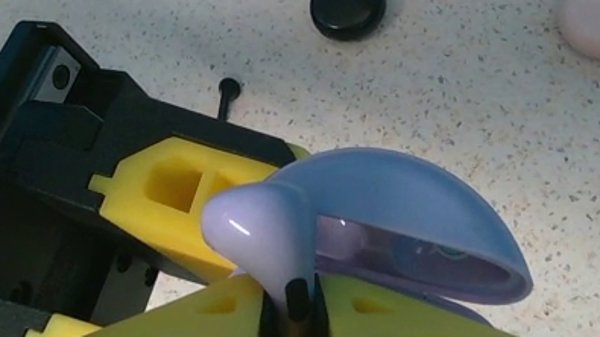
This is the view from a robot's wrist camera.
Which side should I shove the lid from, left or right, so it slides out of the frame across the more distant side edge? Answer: Right.
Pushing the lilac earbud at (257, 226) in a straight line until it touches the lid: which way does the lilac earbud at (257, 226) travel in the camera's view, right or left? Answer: Right.
